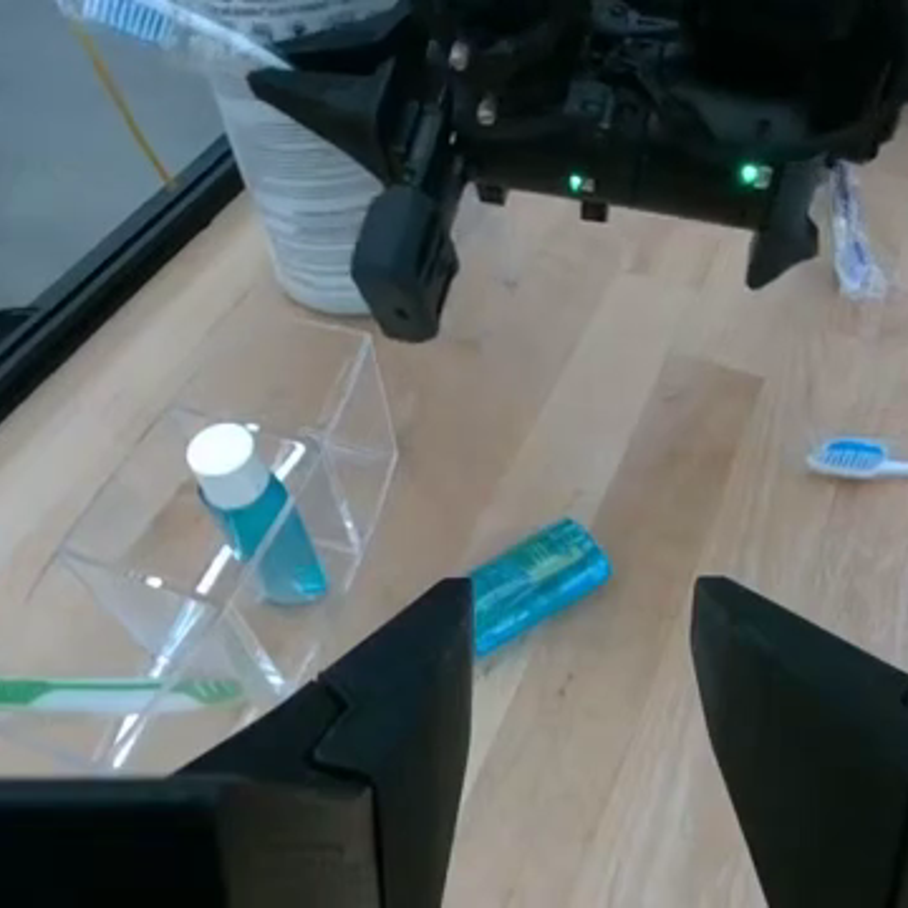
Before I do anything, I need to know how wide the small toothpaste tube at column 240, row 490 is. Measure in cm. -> About 2.5 centimeters.
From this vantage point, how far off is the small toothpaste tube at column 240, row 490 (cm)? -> About 27.1 centimeters.
